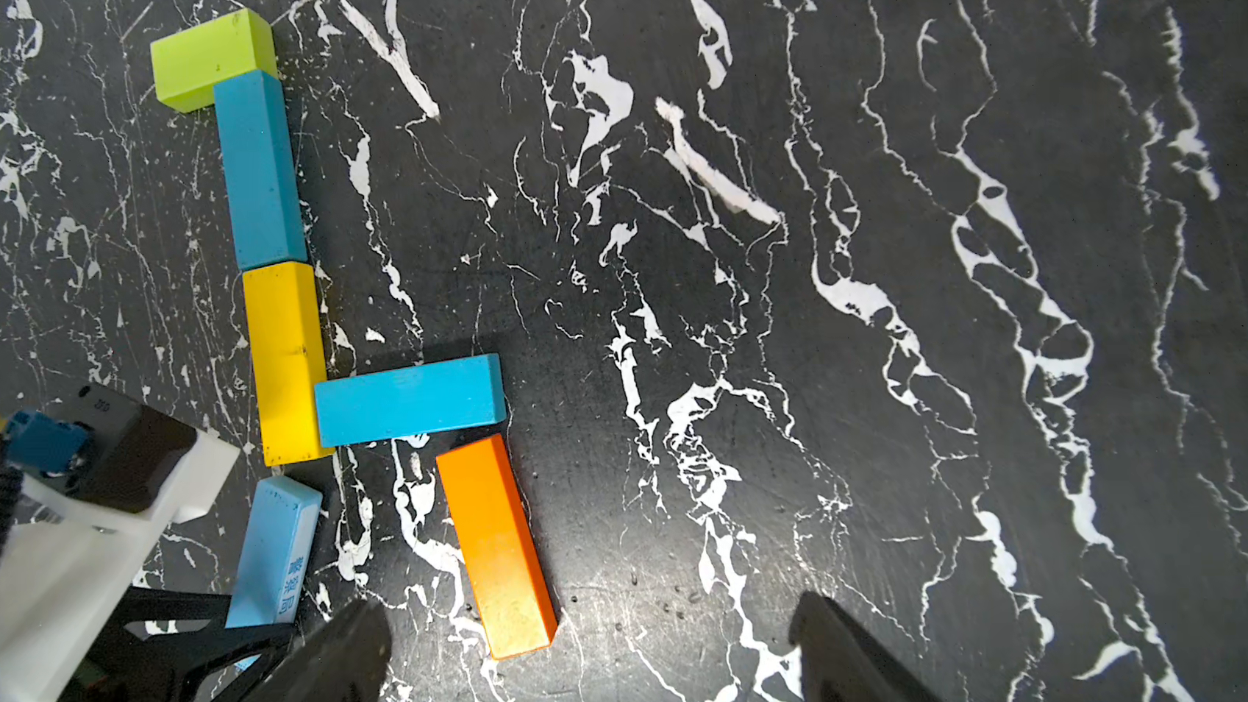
[INFO] the orange block located at (477, 477) width across: 3.2 cm
[INFO] the light-blue block located at (433, 397) → the orange block located at (477, 477) length: 3.9 cm
[INFO] the light-blue block located at (433, 397) camera range: 22.6 cm
[INFO] depth at the orange block located at (477, 477): 22.3 cm
